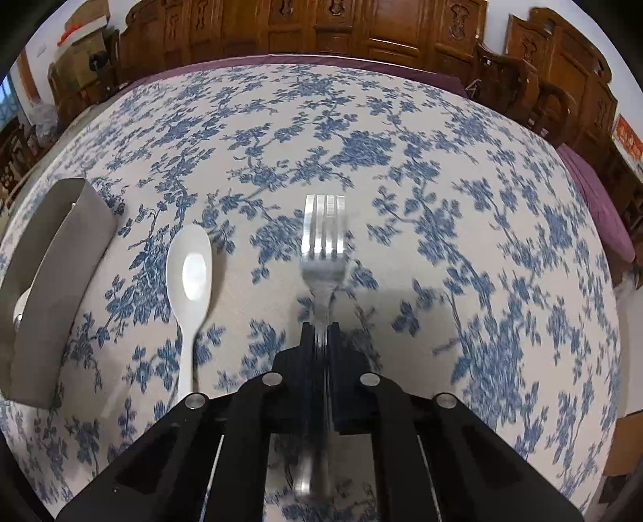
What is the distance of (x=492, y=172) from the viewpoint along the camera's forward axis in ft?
0.662

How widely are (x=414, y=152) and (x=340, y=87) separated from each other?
17.7cm

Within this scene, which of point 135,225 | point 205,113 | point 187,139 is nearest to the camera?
point 135,225

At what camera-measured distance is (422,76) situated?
2.020 feet

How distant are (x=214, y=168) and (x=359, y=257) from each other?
0.150 metres

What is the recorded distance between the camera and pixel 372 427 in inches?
2.57

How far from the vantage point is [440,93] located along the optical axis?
0.301 metres

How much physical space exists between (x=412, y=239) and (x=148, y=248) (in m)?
0.192

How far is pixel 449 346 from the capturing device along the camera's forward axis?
0.410 ft

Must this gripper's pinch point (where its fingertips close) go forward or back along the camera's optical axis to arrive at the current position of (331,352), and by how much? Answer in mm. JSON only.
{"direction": "back", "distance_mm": 32}

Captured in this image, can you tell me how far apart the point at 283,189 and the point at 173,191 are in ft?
0.331

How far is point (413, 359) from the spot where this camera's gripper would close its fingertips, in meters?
0.052

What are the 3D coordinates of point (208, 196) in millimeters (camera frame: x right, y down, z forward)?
(-88, -59, 177)

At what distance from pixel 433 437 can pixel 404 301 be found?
8.8 centimetres

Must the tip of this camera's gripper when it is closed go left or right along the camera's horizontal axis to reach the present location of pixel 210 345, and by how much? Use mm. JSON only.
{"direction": "left", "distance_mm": 63}

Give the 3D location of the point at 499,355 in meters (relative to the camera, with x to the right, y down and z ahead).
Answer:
(0.114, 0.054, 0.120)

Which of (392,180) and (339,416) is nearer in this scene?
(339,416)

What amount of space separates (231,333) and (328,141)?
0.604 ft

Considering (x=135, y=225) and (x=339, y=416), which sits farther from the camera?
(x=135, y=225)

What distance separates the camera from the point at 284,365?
8.9cm

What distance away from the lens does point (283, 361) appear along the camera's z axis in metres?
0.092

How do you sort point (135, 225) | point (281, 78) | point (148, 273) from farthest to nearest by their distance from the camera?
point (281, 78) → point (135, 225) → point (148, 273)

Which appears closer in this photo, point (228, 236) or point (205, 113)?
point (228, 236)

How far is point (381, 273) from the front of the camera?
146 millimetres

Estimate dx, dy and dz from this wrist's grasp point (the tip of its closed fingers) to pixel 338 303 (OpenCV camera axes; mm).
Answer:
(9, -18, 8)

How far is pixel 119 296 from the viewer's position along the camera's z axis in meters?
0.136

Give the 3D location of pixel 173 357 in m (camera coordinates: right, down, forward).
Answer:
(-0.086, 0.051, 0.120)
